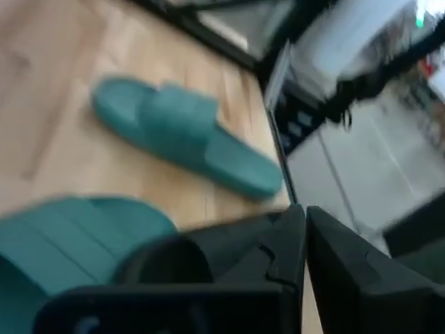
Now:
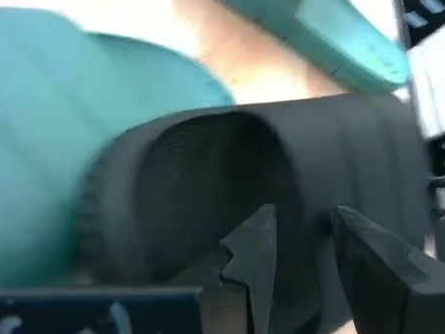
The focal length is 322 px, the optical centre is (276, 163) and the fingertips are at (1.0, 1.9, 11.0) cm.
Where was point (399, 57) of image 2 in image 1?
[275, 172]
